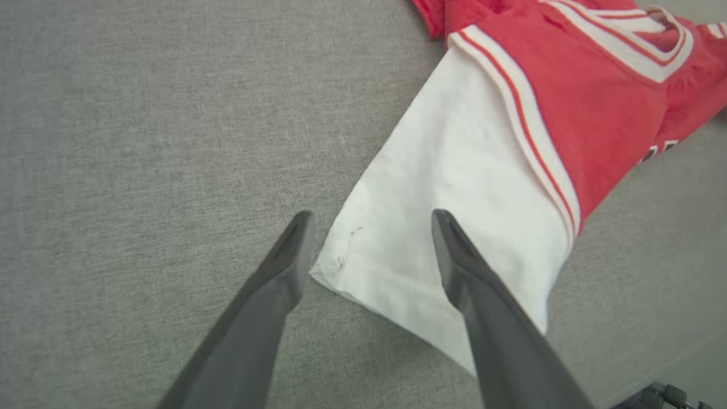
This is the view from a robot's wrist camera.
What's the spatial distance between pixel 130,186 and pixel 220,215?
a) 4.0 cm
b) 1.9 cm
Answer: a
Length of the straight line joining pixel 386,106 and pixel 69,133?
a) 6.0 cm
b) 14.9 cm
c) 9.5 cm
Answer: b
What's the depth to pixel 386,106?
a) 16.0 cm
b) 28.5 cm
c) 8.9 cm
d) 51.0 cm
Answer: a
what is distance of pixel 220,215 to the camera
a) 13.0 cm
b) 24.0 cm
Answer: a
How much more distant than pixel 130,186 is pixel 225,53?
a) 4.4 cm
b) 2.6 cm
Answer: b
